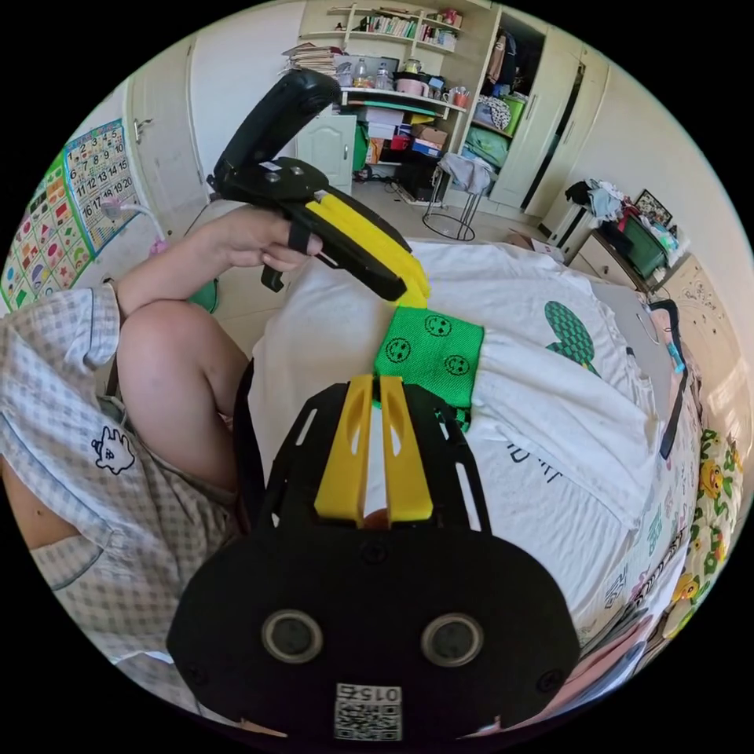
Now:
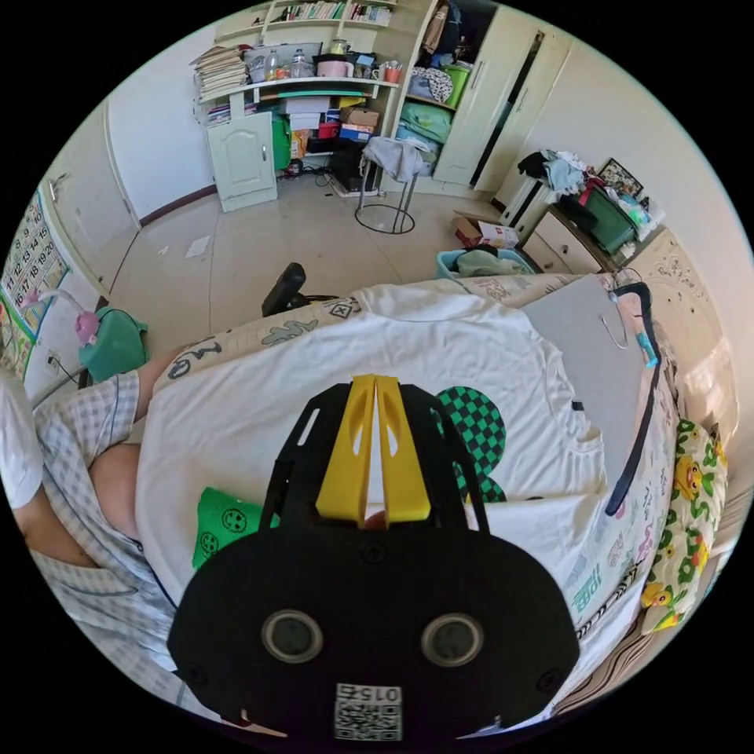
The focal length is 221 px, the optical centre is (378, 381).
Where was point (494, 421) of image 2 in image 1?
[582, 331]
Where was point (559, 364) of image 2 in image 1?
[613, 321]
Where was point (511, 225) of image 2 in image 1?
[558, 246]
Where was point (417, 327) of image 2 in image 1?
[522, 264]
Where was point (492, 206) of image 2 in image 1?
[539, 231]
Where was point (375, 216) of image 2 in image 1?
[440, 223]
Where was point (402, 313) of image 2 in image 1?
[511, 254]
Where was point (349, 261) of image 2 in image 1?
hidden
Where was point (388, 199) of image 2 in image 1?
[450, 212]
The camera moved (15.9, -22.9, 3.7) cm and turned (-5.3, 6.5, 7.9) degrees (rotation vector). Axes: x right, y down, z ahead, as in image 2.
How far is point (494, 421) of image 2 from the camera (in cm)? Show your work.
Same point in image 1: (582, 331)
Lens distortion: too large to triangulate
Depth by eye ≈ 29.3 cm
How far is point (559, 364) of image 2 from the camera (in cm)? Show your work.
Same point in image 1: (613, 321)
Lens distortion: too large to triangulate
Depth by eye ≈ 35.4 cm
